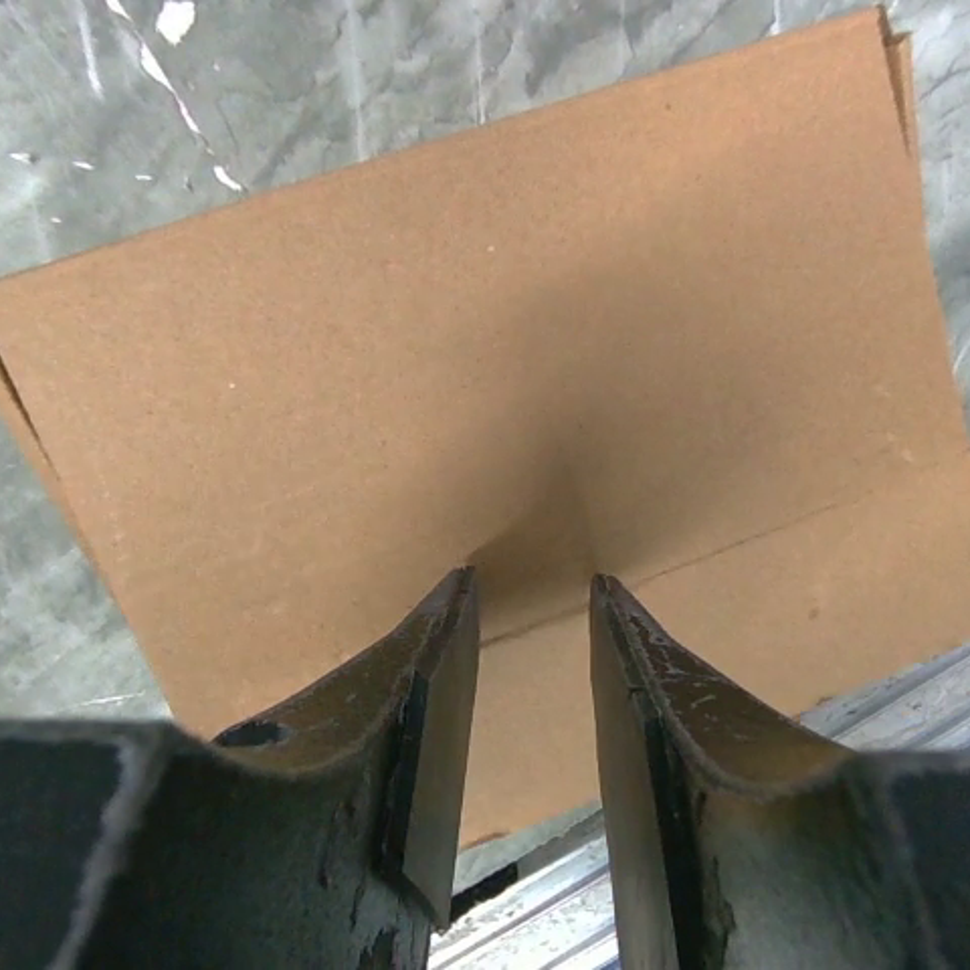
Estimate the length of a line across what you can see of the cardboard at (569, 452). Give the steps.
True span ≈ 17.1 cm
Endpoints: (118, 599), (945, 331)
Span in pixels = sqrt((945 - 118)^2 + (599 - 331)^2) = 869 px
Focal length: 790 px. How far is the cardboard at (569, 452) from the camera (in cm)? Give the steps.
Distance from the camera = focal length * true span / span in pixels = 790 * 17.1 / 869 = 15.5 cm
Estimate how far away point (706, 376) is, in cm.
15.3
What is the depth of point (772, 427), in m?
0.16
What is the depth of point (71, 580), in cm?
20.0
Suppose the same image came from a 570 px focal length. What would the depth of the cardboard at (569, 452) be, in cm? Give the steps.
Distance from the camera = focal length * true span / span in pixels = 570 * 17.1 / 869 = 11.2 cm
